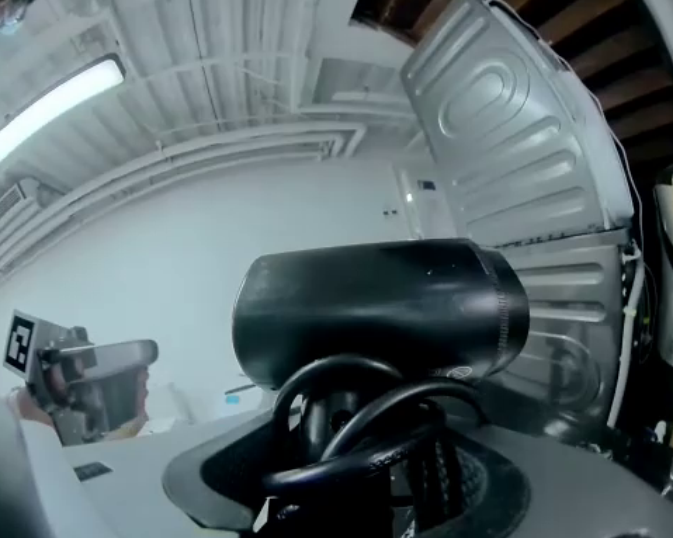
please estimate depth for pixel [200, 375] 1636 millimetres or so.
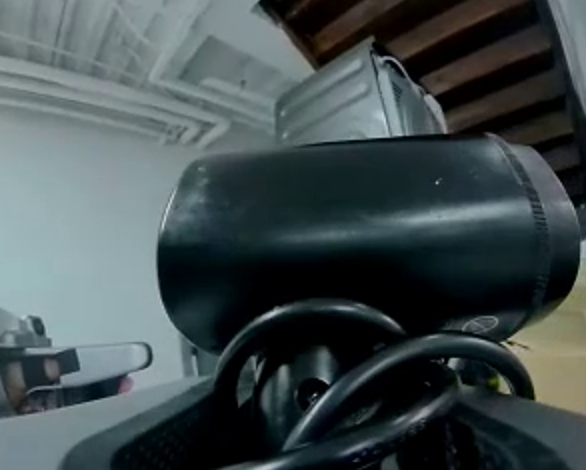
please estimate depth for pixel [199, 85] 1884 millimetres or so.
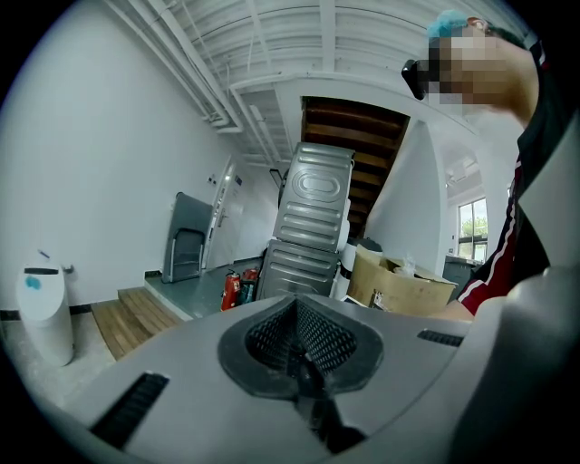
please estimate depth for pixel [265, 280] 962 millimetres or so.
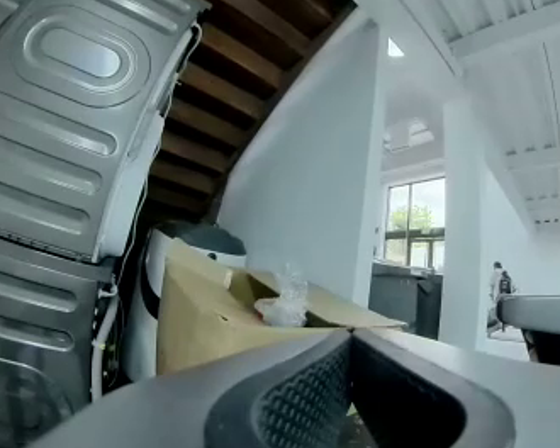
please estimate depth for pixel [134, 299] 1289 millimetres or so.
